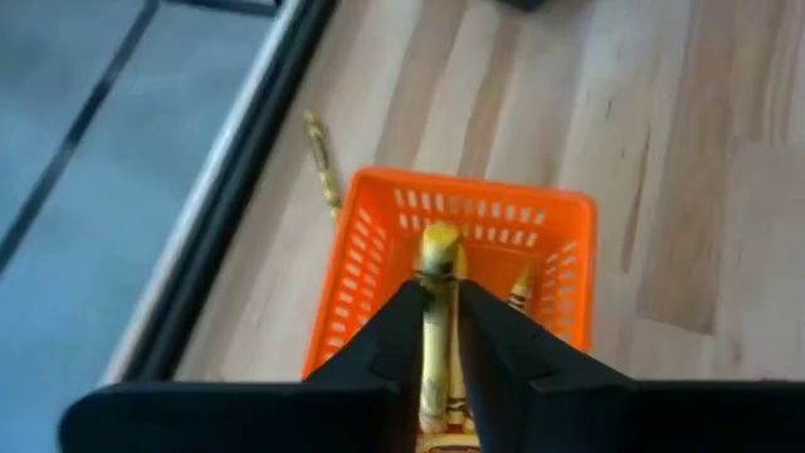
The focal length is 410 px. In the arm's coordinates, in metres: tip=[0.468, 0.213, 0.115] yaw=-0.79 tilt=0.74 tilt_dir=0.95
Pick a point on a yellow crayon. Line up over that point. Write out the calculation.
Yellow crayon: at (438, 302)
Going straight down, the gripper lands at: (461, 346)
Offset right in the picture: about -0.001 m
Offset up in the picture: about 0.000 m
Picture right, in the arm's axes = (cos(yaw), sin(yaw)) = (cos(-0.79), sin(-0.79)) = (0.704, -0.710)
Picture up, in the arm's axes = (-sin(yaw), cos(yaw)) = (0.710, 0.704)
Move = offset right * picture right + offset up * picture up = -0.001 * (0.704, -0.710) + 0.000 * (0.710, 0.704) = (-0.001, 0.001) m
Target = tip + move = (0.468, 0.213) + (-0.001, 0.001) = (0.467, 0.214) m
Distance to move = sqrt((-0.001)^2 + 0.001^2) = 0.001 m
Lined up already (within 0.02 m)? 0.001 < 0.02, so yes
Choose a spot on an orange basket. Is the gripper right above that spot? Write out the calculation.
Orange basket: at (365, 233)
Going straight down, the gripper lands at: (461, 346)
Offset right in the picture: about -0.046 m
Offset up in the picture: about 0.056 m
Picture right, in the arm's axes = (cos(yaw), sin(yaw)) = (cos(-0.79), sin(-0.79)) = (0.704, -0.710)
Picture up, in the arm's axes = (-sin(yaw), cos(yaw)) = (0.710, 0.704)
Move = offset right * picture right + offset up * picture up = -0.046 * (0.704, -0.710) + 0.056 * (0.710, 0.704) = (0.007, 0.072) m
Target = tip + move = (0.468, 0.213) + (0.007, 0.072) = (0.475, 0.285) m
Distance to move = sqrt(0.007^2 + 0.072^2) = 0.072 m
Lined up (within 0.02 m)? 0.072 >= 0.02, so no
